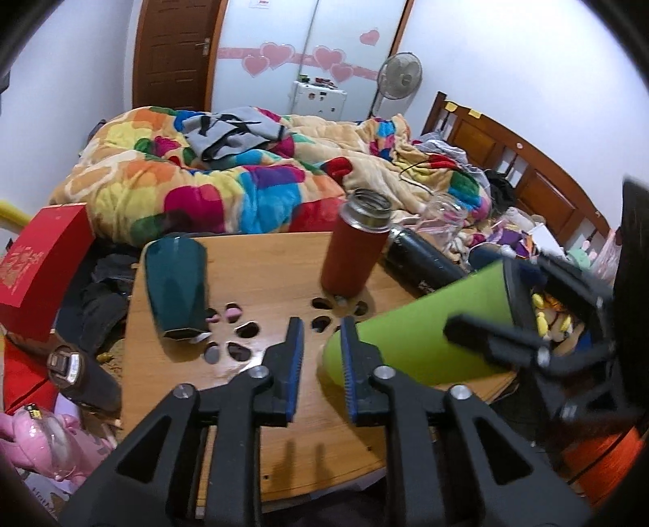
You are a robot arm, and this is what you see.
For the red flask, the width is 59 millimeters.
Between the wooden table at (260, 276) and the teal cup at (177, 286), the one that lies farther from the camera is the wooden table.
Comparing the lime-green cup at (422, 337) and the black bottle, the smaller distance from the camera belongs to the lime-green cup.
